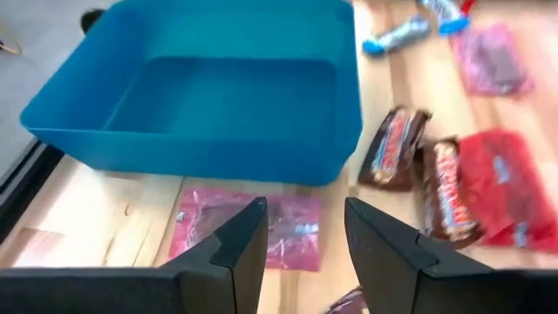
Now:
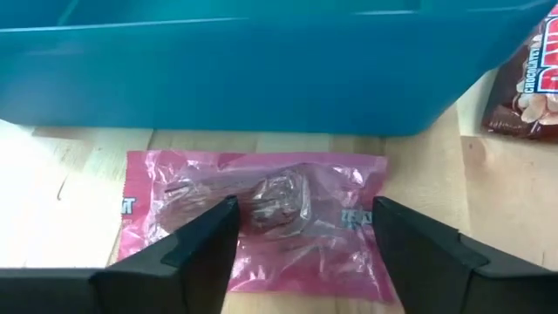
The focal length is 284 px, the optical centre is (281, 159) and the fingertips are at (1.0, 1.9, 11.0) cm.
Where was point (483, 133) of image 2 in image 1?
[359, 185]
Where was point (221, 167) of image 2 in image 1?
[230, 199]
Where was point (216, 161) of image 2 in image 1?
[227, 196]
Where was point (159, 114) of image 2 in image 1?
[188, 169]
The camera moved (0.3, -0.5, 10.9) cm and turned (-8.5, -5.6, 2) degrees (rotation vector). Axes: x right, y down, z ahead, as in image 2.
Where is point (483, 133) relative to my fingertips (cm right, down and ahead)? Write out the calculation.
In image 1: (359, 185)
Lens distortion: small
With the camera's turn undone = (359, 185) rotated by (8.5, 5.6, -2) degrees = (390, 140)
Disparity in x = 390 - 483 = -93 px
Pixels from centre = 390 - 281 = 109 px
Depth = (focal length * move right - pixels from centre * move ahead) / disparity = (284 * 0.3 - 109 * 10.9) / (-93) = (85.2 - 1188.1) / (-93) = -1102.9 / (-93) = 11.9 cm
Right of the camera = (x - centre x) * depth / focal length = (483 - 281) * 11.9 / 284 = 8.5 cm
Down from the camera = (y - centre y) * depth / focal length = (133 - 159) * 11.9 / 284 = -1.1 cm
Offset = (right, down, depth) - fingertips = (8.5, -1.1, 11.9) - (1.0, 1.9, 11.0) = (7.5, -3.0, 0.9) cm
Between the fingers? no
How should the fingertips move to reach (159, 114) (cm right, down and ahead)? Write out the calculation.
In image 1: (188, 169)
Lens distortion: small
With the camera's turn undone = (188, 169) rotated by (8.5, 5.6, -2) degrees = (217, 130)
Disparity in x = 217 - 159 = 58 px
Pixels from centre = 217 - 281 = -64 px
Depth = (focal length * move right - pixels from centre * move ahead) / disparity = (284 * 0.3 - (-64) * 10.9) / 58 = (85.2 - (-697.6)) / 58 = 782.8 / 58 = 13.5 cm
Right of the camera = (x - centre x) * depth / focal length = (159 - 281) * 13.5 / 284 = -5.8 cm
Down from the camera = (y - centre y) * depth / focal length = (114 - 159) * 13.5 / 284 = -2.1 cm
Offset = (right, down, depth) - fingertips = (-5.8, -2.1, 13.5) - (1.0, 1.9, 11.0) = (-6.8, -4.0, 2.5) cm
Between the fingers? no
